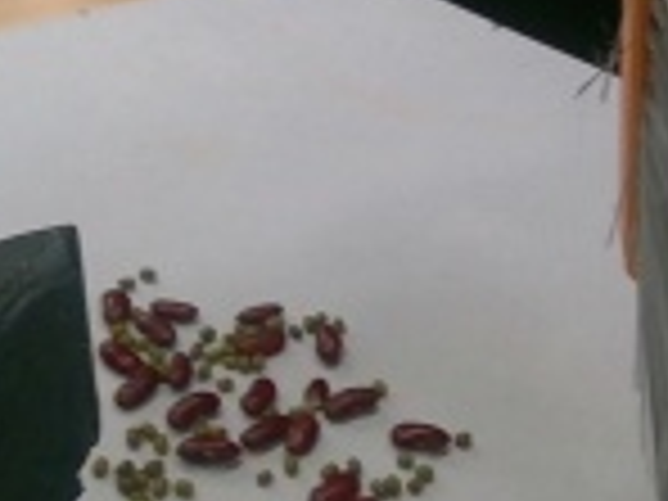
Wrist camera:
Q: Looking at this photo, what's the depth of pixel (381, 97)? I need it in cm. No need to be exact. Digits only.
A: 47
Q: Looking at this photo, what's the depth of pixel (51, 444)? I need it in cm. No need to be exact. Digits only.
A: 9
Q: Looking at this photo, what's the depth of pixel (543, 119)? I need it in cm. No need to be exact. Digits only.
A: 48
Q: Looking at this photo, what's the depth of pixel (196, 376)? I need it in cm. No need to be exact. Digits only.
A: 29
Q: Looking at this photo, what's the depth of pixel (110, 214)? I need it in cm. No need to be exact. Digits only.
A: 36
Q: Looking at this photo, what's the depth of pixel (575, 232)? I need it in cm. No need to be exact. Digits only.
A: 39
